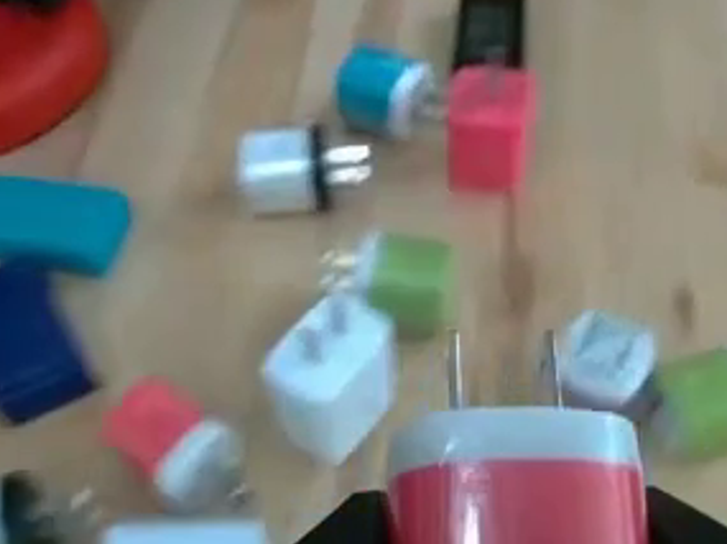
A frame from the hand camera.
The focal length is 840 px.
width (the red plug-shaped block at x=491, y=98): 3 centimeters.
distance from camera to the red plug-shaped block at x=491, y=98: 33 centimeters.
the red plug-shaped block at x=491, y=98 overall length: 5 centimeters.
